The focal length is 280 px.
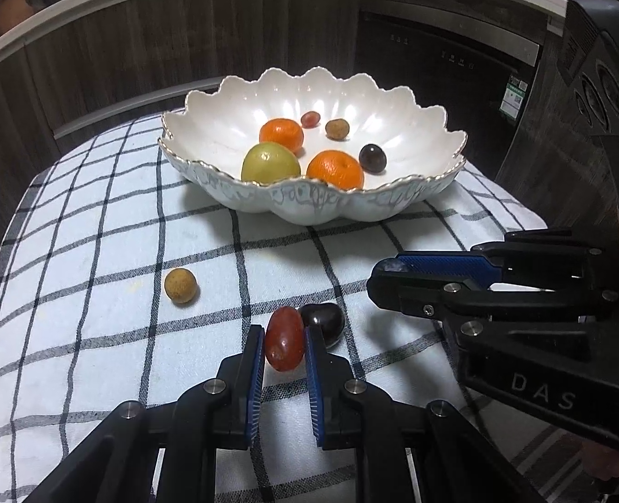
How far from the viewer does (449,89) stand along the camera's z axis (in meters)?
0.52

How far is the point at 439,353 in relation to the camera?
6.13 inches

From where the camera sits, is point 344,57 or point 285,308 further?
point 344,57

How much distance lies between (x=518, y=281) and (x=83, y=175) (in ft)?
1.40

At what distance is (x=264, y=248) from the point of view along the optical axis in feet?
0.68

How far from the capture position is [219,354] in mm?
149

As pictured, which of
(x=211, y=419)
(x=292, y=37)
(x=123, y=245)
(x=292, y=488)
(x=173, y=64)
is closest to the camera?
(x=211, y=419)

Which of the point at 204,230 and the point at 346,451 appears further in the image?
the point at 204,230

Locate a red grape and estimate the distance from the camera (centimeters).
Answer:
(284, 338), 11.2 centimeters

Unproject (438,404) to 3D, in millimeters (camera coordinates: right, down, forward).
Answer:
(39, 44, 68)

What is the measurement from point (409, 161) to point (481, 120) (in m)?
0.39

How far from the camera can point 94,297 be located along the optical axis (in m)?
0.16

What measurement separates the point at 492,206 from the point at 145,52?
0.85m

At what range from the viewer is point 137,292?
0.17m

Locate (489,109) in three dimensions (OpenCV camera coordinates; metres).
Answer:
(0.381, -0.296, 0.445)

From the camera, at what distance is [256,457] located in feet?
0.37

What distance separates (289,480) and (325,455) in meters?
0.02

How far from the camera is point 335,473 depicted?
0.357 feet
